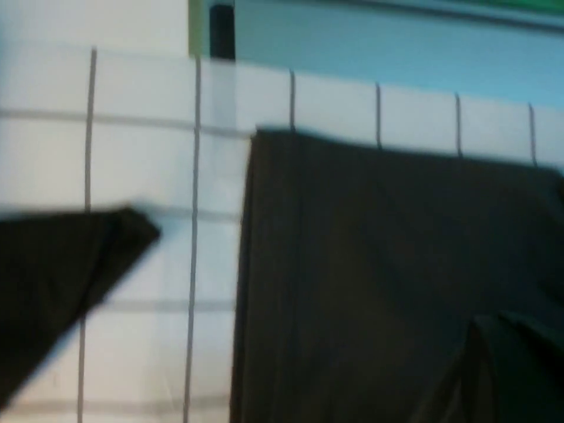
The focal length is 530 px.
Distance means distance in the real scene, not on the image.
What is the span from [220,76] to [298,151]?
52 mm

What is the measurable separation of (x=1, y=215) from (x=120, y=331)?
0.228ft

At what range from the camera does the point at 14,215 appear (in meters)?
0.233

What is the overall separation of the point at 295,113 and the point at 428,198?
81 mm

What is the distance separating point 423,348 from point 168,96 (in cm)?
17.4

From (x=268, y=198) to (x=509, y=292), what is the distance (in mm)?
134

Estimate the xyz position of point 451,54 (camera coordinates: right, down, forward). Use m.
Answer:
(0.094, -0.087, 0.291)

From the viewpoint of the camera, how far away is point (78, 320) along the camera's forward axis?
23.0cm

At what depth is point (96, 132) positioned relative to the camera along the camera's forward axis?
245 mm

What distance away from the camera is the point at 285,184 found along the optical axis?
26.0cm

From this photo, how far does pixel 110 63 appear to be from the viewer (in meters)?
0.250

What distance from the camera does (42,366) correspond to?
22.7 cm

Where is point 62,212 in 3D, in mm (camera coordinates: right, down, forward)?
(-95, 0, 237)

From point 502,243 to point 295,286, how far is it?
111 mm

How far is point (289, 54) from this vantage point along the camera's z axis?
10.67 inches

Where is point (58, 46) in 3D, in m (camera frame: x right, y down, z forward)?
(-0.101, -0.075, 0.248)

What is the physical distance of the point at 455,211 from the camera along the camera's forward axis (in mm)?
271

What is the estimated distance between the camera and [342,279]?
25.9 centimetres

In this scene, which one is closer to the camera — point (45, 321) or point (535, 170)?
point (45, 321)
